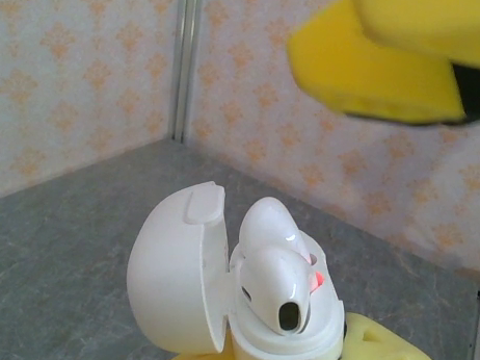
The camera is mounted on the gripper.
For my lab report, what is the width of the whitish earbud near (276, 277)?

around 1.2cm

